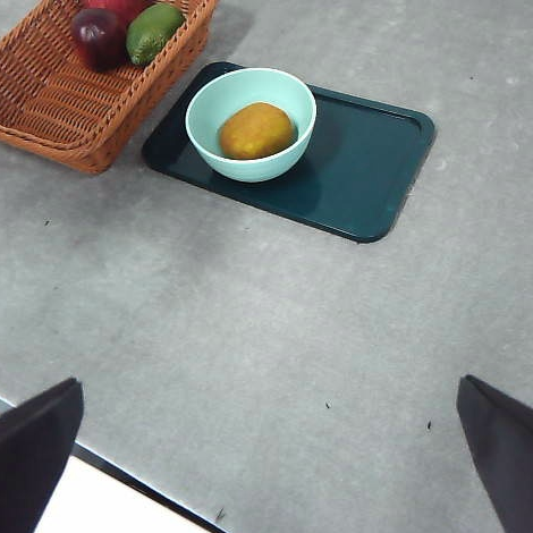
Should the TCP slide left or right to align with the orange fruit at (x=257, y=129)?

Left.

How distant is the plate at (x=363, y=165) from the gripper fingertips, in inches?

16.0 in.

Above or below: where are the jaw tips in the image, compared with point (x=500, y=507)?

Above.

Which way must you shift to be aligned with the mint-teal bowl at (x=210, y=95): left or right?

Left.

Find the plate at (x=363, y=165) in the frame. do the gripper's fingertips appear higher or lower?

Lower.

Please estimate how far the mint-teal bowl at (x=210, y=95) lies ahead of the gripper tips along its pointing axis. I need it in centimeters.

41.5 cm.

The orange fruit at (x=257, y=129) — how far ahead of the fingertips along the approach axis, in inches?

15.1 in.

